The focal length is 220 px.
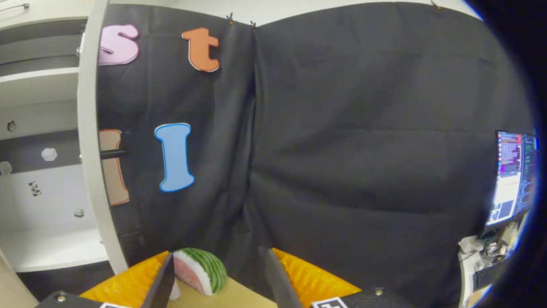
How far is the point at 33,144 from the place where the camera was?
26.6 cm

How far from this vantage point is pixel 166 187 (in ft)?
2.053

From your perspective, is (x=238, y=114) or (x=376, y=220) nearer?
(x=376, y=220)

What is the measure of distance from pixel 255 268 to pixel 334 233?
0.443 metres

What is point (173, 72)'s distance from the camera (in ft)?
2.079

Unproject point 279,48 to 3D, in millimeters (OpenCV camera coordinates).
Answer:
(55, -500, 809)

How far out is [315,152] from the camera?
2.353 feet

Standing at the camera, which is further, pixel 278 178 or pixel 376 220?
pixel 278 178

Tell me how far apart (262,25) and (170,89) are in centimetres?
59.5

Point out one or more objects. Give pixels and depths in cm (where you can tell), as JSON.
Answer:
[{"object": "watermelon-slice toy", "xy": [201, 268], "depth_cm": 48.2}, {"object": "lit monitor", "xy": [514, 174]}]

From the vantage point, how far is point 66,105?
331 millimetres

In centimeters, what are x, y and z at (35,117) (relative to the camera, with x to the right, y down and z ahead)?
(-55.3, -12.1, 26.7)

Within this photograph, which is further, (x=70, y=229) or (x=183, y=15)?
(x=183, y=15)

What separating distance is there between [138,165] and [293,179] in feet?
1.713

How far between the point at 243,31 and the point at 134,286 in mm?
1061

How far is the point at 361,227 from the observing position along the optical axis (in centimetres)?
61.7

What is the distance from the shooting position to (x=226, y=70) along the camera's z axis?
779mm

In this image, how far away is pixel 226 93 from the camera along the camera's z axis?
30.51 inches
